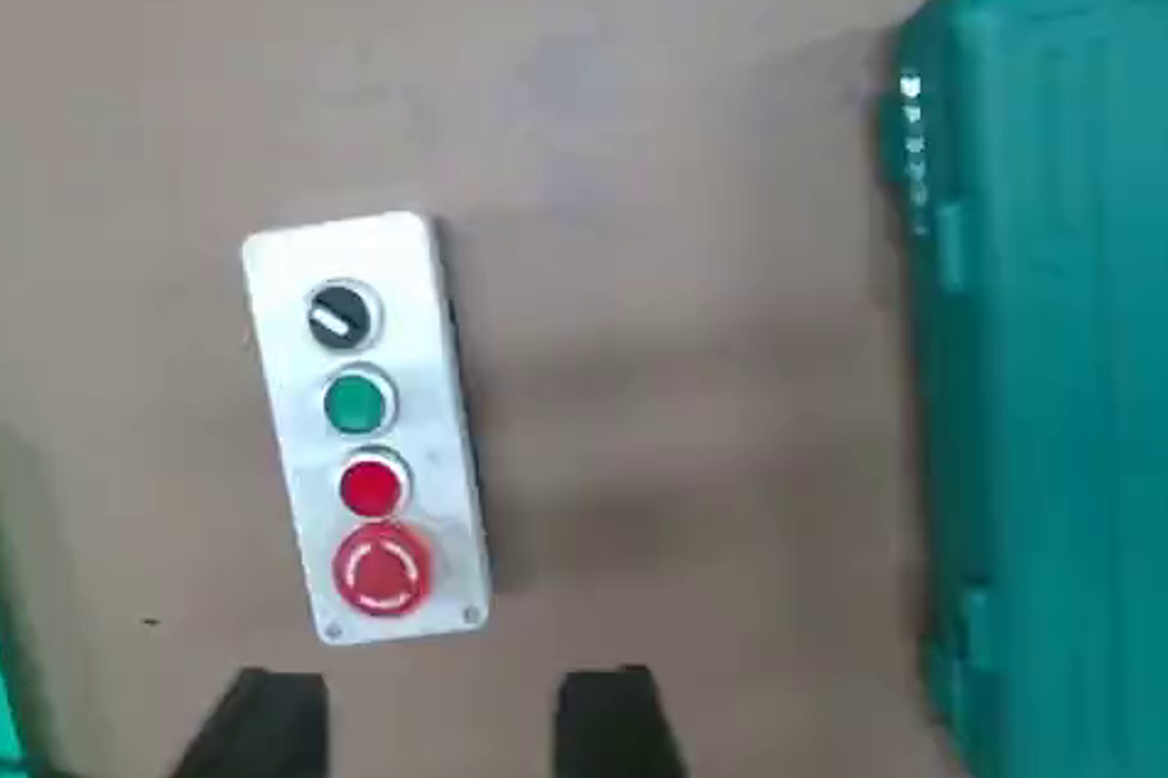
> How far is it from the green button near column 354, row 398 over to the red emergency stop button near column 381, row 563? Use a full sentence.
The segment joining the green button near column 354, row 398 and the red emergency stop button near column 381, row 563 has a length of 6.5 cm.
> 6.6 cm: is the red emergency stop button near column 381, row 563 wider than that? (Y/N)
N
